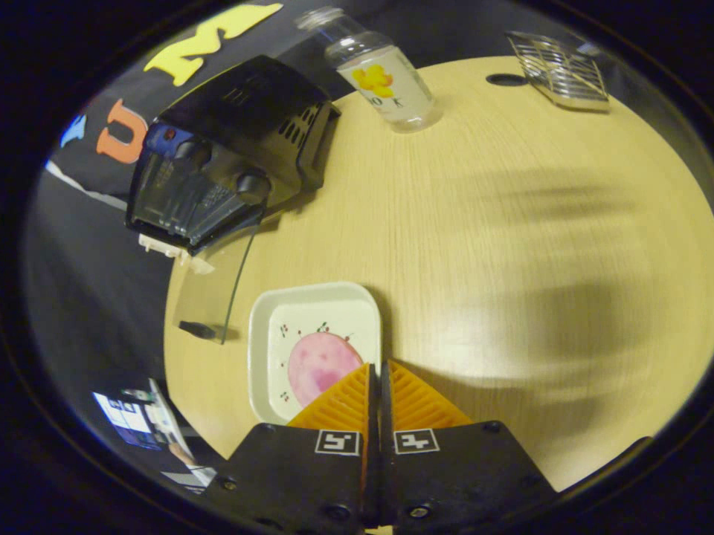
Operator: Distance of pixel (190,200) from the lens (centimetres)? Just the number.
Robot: 39.4
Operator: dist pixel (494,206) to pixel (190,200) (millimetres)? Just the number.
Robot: 528
